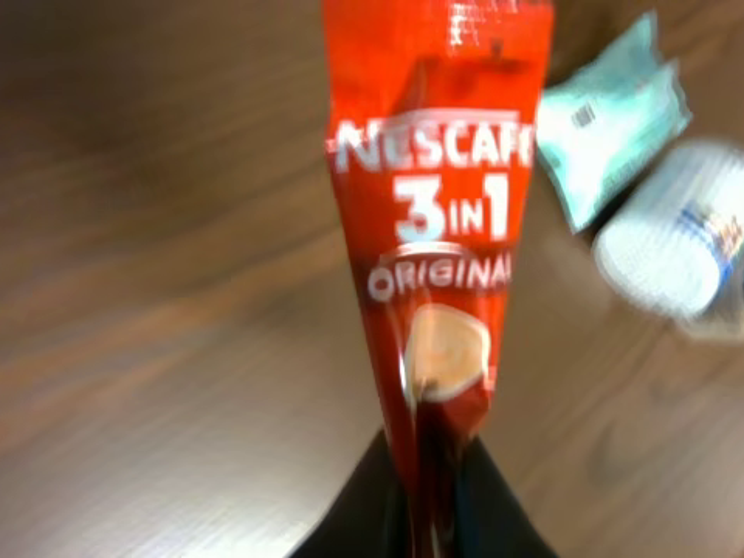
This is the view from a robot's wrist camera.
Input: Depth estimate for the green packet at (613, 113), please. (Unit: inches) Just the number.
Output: 12.2
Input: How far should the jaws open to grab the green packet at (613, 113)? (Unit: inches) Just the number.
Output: 2.9
